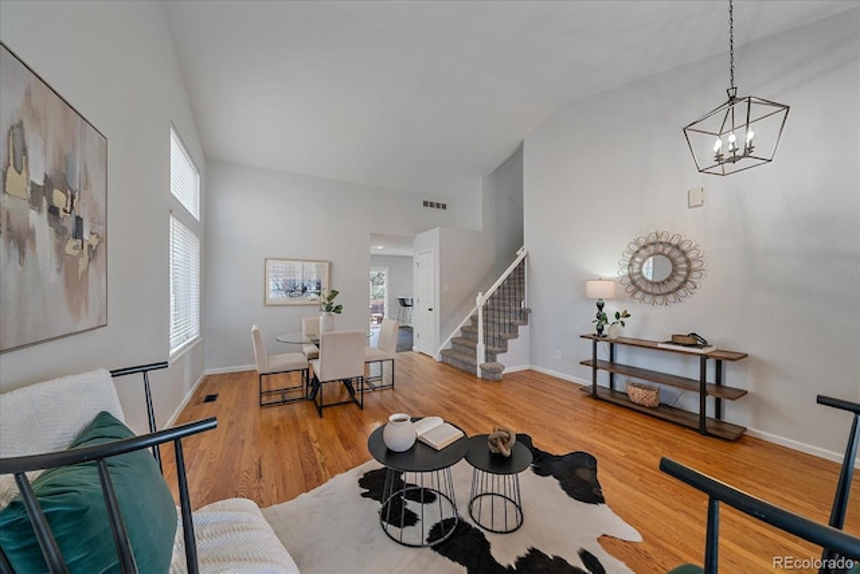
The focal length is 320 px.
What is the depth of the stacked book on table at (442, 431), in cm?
183.1
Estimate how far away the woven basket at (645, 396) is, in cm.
342.6
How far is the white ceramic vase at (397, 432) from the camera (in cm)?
169.1
